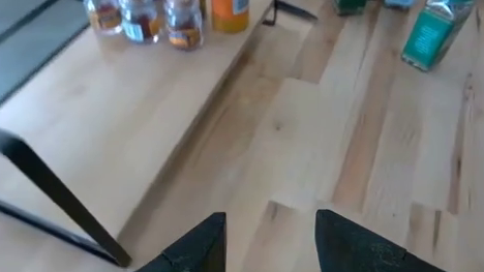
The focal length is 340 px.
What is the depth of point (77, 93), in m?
0.356
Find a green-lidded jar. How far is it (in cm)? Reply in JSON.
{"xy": [445, 13], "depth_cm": 38.2}
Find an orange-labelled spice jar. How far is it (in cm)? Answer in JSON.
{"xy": [221, 3], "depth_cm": 38.8}
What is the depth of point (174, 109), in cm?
34.4
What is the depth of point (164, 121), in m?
0.335
